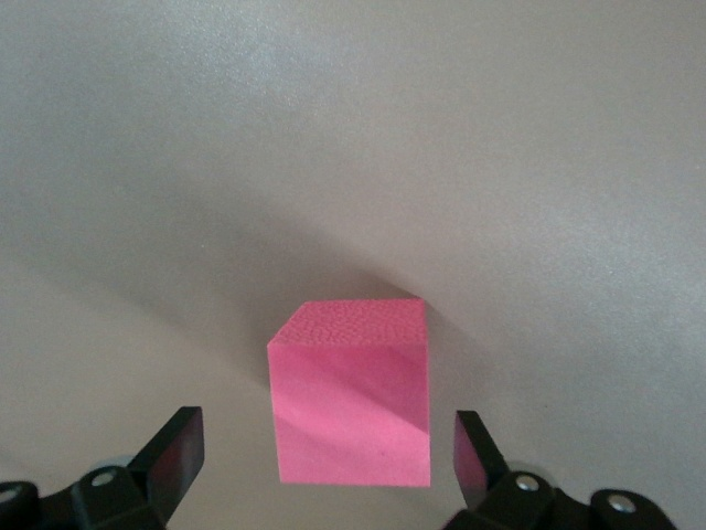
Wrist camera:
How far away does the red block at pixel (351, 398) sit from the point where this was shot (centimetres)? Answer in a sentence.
The distance from the camera to the red block at pixel (351, 398) is 16 centimetres.

